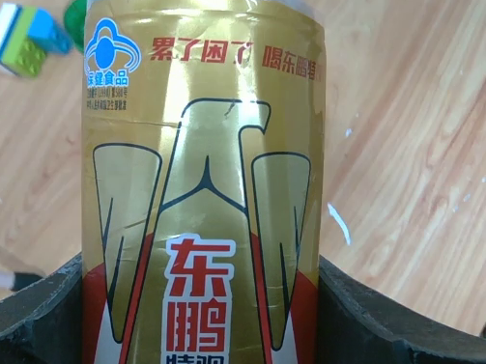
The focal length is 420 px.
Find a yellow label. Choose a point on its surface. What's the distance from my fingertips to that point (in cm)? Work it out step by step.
Where the fingertips would meet: at (203, 250), depth: about 14.9 cm
Yellow label: at (204, 63), depth: about 8.6 cm
Forward = object depth - fingertip depth = 8.6 - 14.9 = -6.3 cm
Right of the fingertips: about 0.1 cm
Down from the fingertips: about -4.6 cm
Straight-line distance = sqrt(forward^2 + right^2 + down^2) = sqrt((-6.3)^2 + 0.1^2 + (-4.6)^2) = 7.8 cm
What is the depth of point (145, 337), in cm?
9.0
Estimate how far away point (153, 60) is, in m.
0.09
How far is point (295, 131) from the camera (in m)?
0.10
